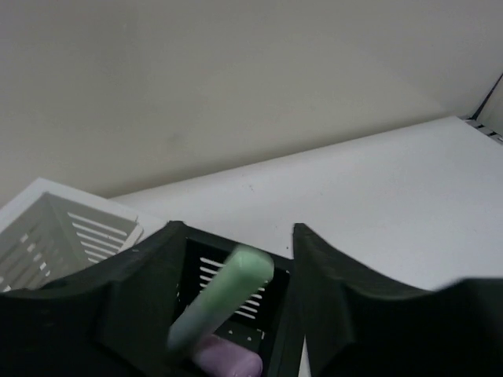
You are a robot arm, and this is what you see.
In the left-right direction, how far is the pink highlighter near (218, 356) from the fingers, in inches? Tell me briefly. Something like 0.4 inches to the left.
